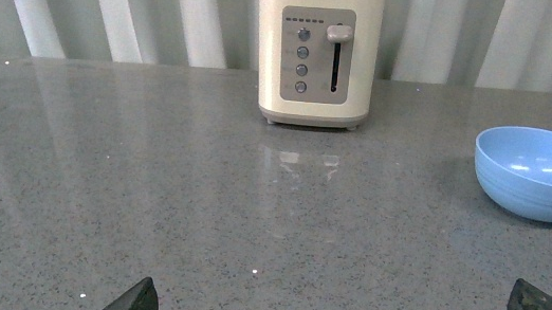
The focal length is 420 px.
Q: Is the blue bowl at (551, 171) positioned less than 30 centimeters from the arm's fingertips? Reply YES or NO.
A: NO
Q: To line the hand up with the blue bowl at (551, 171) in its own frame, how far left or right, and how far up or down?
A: right 26.9 centimeters; down 12.1 centimeters
